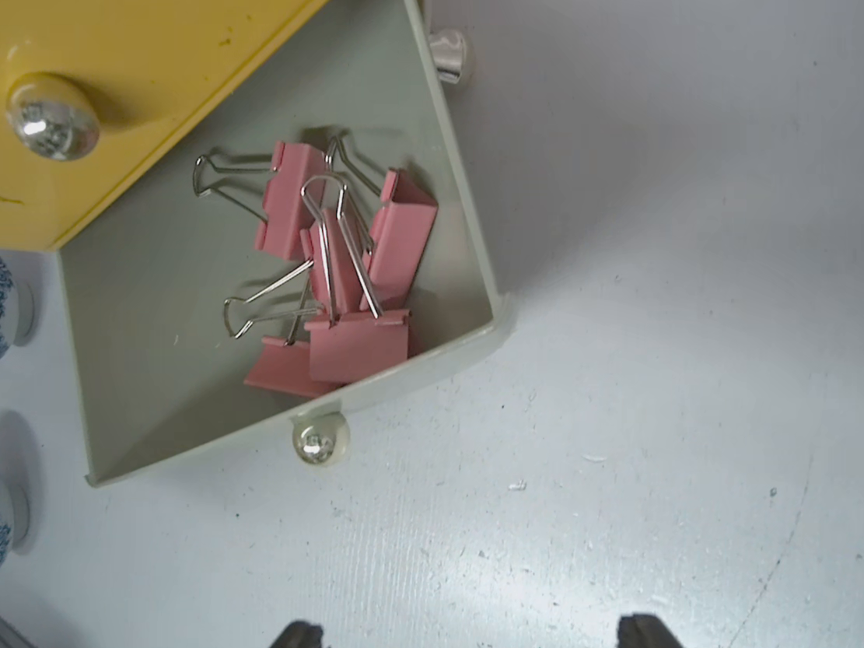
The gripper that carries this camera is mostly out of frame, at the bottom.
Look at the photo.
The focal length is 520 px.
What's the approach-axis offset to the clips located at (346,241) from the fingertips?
15.8cm
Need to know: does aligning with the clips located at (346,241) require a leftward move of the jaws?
yes
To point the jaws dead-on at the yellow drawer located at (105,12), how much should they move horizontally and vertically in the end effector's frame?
8.9cm left and 9.7cm up
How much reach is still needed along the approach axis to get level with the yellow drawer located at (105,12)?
9.6cm
